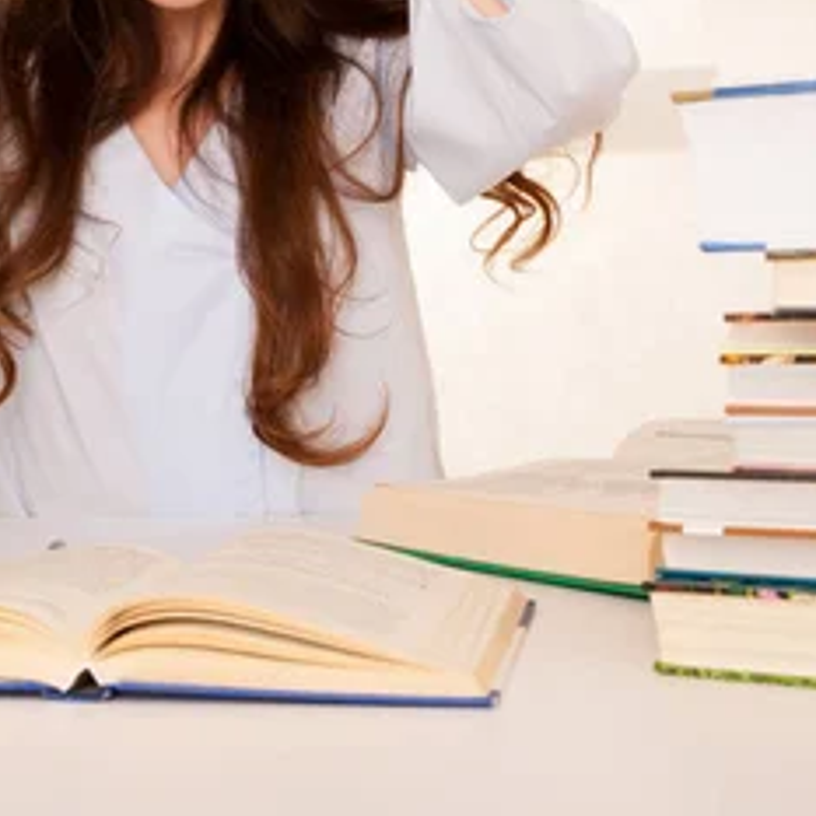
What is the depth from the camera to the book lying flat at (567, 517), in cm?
114.0
